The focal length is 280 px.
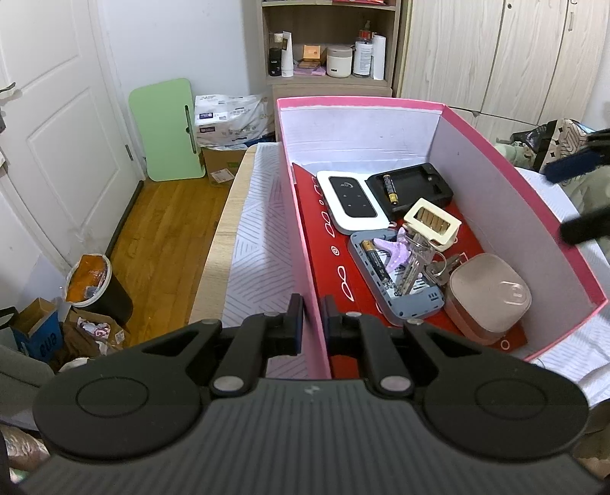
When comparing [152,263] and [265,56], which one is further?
[152,263]

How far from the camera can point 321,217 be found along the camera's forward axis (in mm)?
276

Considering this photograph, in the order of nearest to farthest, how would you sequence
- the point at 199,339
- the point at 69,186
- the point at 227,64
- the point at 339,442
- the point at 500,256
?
the point at 339,442 → the point at 199,339 → the point at 500,256 → the point at 69,186 → the point at 227,64

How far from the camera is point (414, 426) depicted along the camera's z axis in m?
0.045

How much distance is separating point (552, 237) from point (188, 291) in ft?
3.611

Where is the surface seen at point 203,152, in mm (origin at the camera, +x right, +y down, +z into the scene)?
(-512, -411, 1275)

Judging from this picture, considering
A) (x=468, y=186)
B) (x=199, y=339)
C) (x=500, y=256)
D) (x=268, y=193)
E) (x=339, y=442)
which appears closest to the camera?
(x=339, y=442)

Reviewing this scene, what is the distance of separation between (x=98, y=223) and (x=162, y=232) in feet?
1.085

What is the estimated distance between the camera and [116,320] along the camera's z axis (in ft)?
2.790

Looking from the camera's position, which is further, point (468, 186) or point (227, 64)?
point (227, 64)

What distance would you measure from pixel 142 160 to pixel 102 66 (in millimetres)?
616

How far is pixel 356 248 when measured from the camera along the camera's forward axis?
0.251 metres

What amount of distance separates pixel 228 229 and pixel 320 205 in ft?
0.334

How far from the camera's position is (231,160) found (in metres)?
1.306

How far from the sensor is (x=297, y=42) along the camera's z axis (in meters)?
1.029

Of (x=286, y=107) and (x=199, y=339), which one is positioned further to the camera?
(x=286, y=107)

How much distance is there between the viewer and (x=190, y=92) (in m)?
1.188

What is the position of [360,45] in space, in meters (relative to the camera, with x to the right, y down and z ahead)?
(0.188, -0.710, 0.882)

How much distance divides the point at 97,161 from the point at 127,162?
274mm

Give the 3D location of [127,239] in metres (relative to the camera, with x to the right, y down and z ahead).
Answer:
(-0.885, 0.011, 1.194)

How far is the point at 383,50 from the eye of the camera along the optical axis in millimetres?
886

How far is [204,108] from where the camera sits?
1.086m

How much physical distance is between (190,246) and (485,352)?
4.080ft
